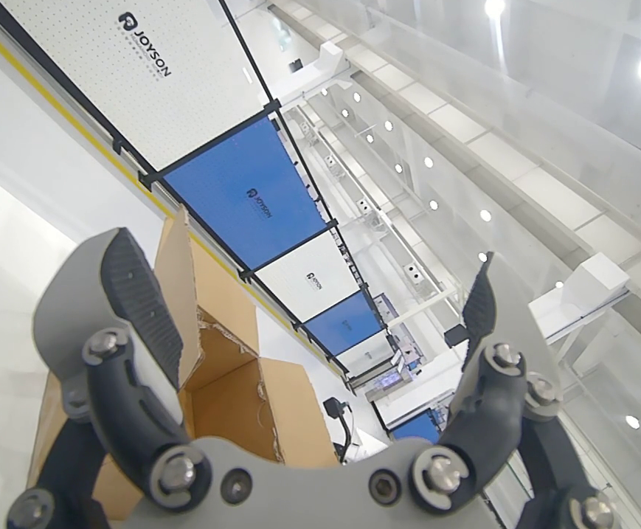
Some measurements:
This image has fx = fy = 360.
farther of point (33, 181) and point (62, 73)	point (62, 73)
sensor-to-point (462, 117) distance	9.5m
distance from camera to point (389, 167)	11.0m
